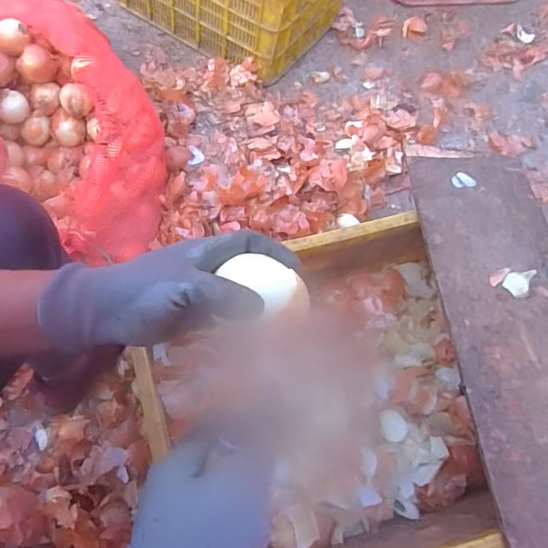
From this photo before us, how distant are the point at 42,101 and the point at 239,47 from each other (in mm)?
469

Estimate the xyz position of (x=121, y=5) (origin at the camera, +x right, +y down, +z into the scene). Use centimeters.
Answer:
(-40.0, -71.1, 108.4)

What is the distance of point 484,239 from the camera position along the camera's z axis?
25.21 inches

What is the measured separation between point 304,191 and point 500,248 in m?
0.39

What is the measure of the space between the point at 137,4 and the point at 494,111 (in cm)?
90.6

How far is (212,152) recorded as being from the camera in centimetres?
96.8

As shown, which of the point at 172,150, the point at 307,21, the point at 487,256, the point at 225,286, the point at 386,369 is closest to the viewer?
the point at 225,286

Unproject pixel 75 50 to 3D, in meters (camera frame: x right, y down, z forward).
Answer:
(-0.372, -0.419, 0.763)

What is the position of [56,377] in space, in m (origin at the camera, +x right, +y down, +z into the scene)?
(-0.369, 0.175, 0.745)

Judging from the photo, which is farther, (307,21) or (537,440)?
(307,21)

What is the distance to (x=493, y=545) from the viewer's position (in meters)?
0.52

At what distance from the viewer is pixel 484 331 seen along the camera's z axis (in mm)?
592

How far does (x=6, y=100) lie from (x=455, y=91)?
39.76 inches

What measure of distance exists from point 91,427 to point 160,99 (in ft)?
2.30

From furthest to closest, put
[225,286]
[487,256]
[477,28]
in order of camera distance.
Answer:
1. [477,28]
2. [487,256]
3. [225,286]

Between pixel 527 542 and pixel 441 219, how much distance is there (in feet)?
1.14

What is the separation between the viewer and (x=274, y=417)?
0.66 metres

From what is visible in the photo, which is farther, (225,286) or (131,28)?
(131,28)

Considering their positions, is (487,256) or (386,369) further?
(386,369)

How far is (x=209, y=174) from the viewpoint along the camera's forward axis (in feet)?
3.03

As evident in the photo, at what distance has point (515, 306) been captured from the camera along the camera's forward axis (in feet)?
2.00

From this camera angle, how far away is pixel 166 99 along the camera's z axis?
98.5 centimetres

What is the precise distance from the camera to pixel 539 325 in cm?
60.6
